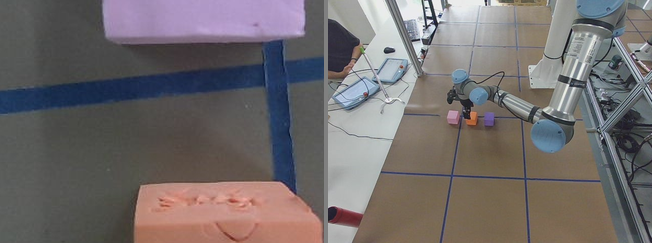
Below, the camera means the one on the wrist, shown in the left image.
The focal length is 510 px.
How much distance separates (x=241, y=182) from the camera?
217mm

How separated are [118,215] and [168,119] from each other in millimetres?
46

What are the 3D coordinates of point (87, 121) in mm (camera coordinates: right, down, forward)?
(-31, 0, 213)

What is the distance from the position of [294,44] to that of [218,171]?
63mm

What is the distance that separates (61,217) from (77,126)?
0.039m

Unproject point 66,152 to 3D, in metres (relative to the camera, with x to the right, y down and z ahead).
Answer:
(-0.040, 0.013, 0.215)

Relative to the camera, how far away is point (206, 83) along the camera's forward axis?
21.2cm

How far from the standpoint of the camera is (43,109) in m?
0.212

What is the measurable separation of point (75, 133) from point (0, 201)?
42mm

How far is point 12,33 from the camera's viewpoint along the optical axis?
0.682 ft

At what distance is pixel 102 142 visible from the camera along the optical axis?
214 millimetres

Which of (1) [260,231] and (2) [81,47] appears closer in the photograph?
(1) [260,231]

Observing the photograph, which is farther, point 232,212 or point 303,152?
point 303,152

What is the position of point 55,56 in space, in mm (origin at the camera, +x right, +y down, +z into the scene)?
(-43, -27, 209)

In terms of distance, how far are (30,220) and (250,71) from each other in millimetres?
111

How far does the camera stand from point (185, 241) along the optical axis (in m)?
0.159

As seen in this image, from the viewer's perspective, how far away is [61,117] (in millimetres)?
213

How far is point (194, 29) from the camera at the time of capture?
0.153 meters

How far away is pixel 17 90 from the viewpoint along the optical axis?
21.1 cm

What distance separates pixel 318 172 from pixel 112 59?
0.101 meters
